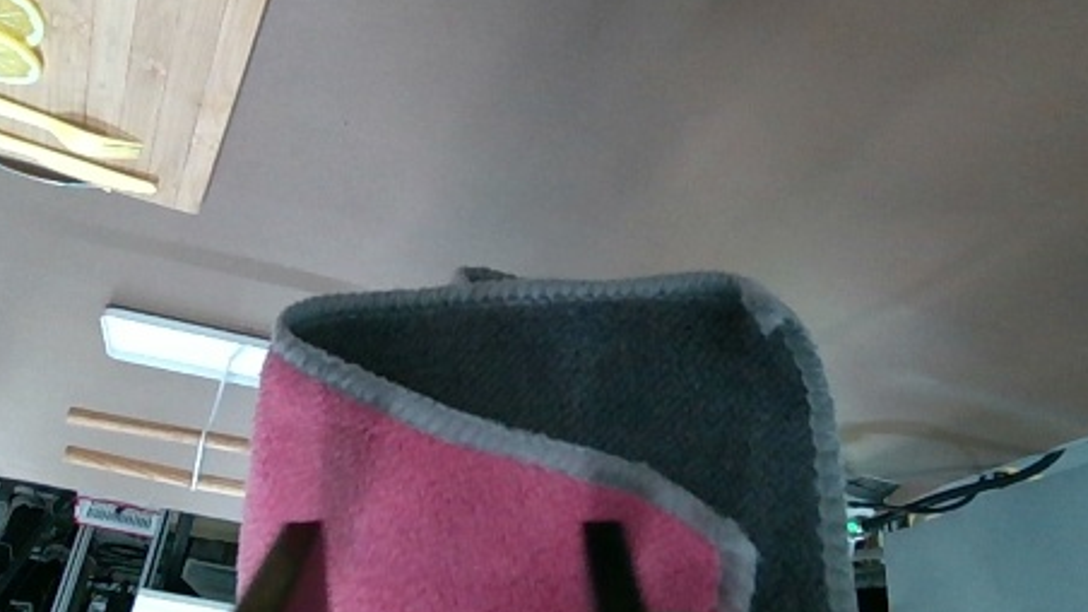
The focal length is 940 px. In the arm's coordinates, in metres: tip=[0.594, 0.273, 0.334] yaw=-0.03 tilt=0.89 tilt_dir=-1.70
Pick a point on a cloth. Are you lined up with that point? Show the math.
Cloth: at (453, 425)
Going straight down, the gripper lands at: (454, 561)
Offset right in the image ≈ -0.003 m
Offset up in the image ≈ 0.007 m
Image right, in the arm's axes = (cos(yaw), sin(yaw)) = (cos(-0.03), sin(-0.03)) = (1.000, -0.030)
Image up, in the arm's axes = (-sin(yaw), cos(yaw)) = (0.030, 1.000)
Move = offset right × image right + offset up × image up = -0.003 × (1.000, -0.030) + 0.007 × (0.030, 1.000) = (-0.003, 0.007) m
New position = tip + move = (0.594, 0.273) + (-0.003, 0.007) = (0.591, 0.280) m
Length of the move = √((-0.003)² + 0.007²) = 0.008 m
Lined up (within 0.02 m)? 0.008 < 0.02, so yes
